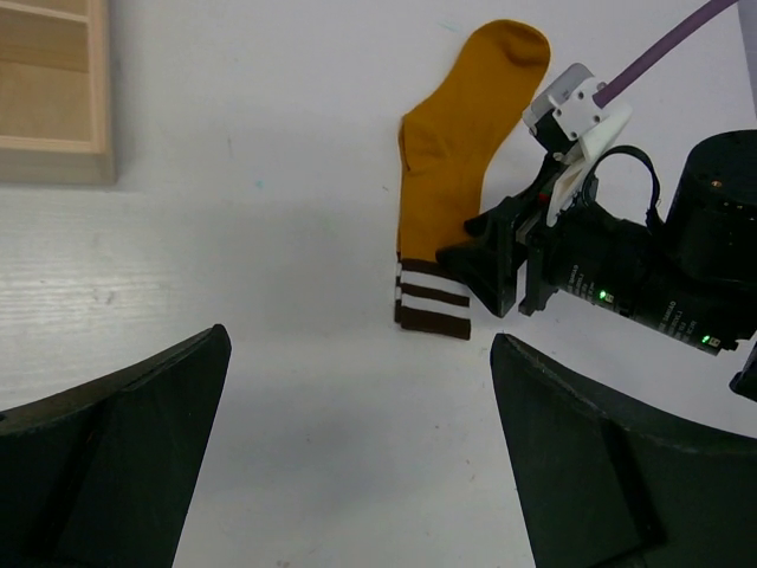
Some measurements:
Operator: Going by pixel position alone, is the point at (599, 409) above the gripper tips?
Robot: No.
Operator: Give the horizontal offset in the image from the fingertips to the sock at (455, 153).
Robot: 7.3 cm to the right, more or less.
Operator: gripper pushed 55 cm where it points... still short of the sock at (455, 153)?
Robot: no
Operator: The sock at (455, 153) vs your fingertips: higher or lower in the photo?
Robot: In the photo, the sock at (455, 153) appears higher than the fingertips.
